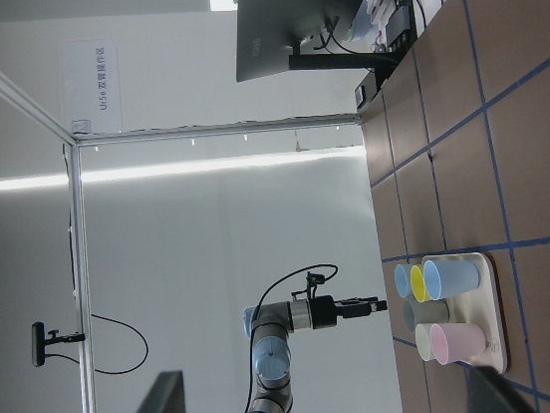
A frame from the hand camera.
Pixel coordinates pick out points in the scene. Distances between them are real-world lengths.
how far point [200, 354] from point [76, 274]
Round it.
Answer:
I'd say 1.3 m.
What's the distance to point [126, 114] from the camera position? Round it.
Answer:
2.8 m from the camera.
Find the depth of point [159, 307]. Round it.
Answer:
2.6 m from the camera.
how far away is point [207, 255] from the camera in this shot
Round it.
Answer:
2.6 m or so.
Which object lies further away from the lens, point [405, 206] or point [153, 216]?
Answer:
Point [153, 216] sits farther back.
What is the distance between the camera and point [200, 354]? Round it.
Answer:
Its depth is about 2.5 m.
Report the depth value at point [76, 274]. Round it.
Answer:
Maybe 1.4 m.
